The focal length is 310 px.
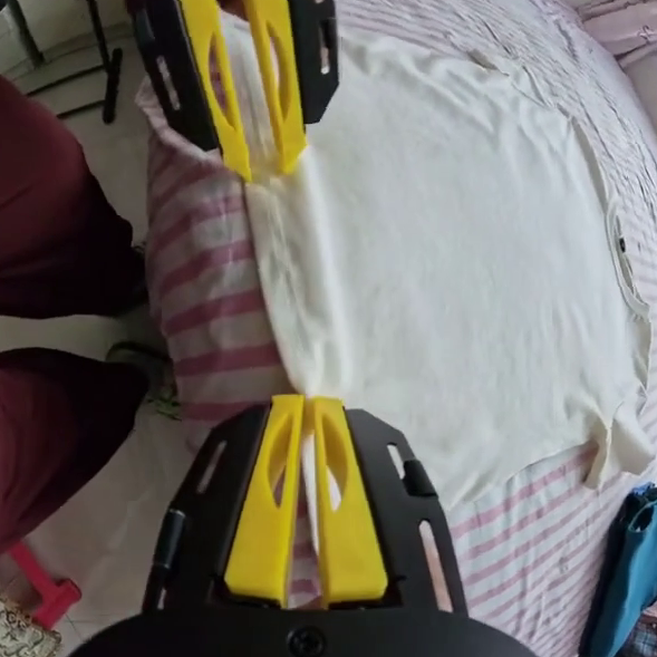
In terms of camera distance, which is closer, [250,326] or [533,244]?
[250,326]

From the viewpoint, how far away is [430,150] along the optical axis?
28.4 centimetres

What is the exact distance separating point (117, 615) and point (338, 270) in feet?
4.04

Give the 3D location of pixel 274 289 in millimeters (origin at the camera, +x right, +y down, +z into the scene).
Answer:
(-34, -26, 202)

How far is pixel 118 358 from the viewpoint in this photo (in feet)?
2.20

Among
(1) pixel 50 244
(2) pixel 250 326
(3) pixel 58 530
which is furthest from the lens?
(3) pixel 58 530

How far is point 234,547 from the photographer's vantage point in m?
0.06

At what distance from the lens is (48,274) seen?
26.8 cm

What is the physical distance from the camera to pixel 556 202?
1.140ft

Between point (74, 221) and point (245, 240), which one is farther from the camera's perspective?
point (74, 221)

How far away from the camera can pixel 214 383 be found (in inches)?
7.82

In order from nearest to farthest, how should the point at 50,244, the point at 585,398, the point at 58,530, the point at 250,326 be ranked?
1. the point at 250,326
2. the point at 50,244
3. the point at 585,398
4. the point at 58,530

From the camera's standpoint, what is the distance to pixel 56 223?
23.6 cm

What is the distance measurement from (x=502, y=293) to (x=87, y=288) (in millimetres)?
523

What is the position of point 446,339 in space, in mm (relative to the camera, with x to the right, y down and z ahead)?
(99, 6, 254)

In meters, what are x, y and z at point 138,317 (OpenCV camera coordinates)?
(-0.479, -0.048, 0.712)

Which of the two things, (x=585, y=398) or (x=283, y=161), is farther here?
(x=585, y=398)

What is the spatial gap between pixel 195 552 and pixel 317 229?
0.21 m

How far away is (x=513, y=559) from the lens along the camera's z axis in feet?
0.84

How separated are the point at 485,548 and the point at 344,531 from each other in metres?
0.30

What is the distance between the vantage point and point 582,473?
0.32m

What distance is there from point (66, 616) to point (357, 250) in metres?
1.37

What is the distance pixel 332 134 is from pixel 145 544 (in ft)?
3.41
